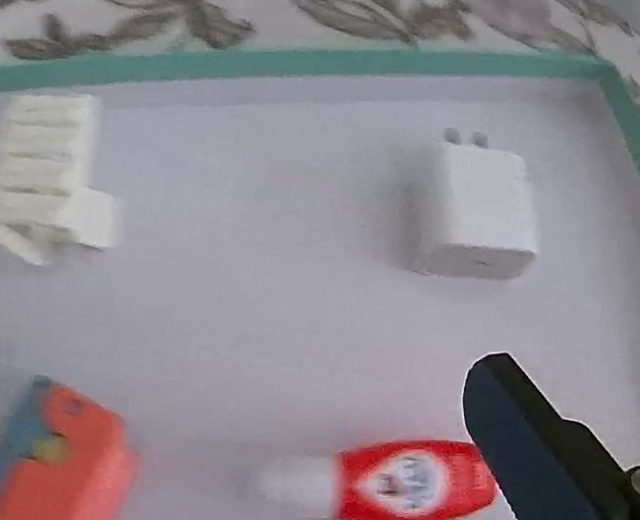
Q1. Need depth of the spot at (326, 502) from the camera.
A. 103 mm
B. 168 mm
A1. B

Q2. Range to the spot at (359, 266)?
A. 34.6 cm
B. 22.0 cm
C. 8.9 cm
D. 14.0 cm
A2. B

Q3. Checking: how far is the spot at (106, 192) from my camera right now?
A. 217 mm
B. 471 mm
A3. A

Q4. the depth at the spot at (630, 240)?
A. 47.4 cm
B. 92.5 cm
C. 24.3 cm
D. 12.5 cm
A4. C

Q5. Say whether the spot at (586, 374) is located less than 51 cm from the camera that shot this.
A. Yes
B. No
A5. A

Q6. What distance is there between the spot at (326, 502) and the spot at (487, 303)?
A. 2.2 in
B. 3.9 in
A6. B

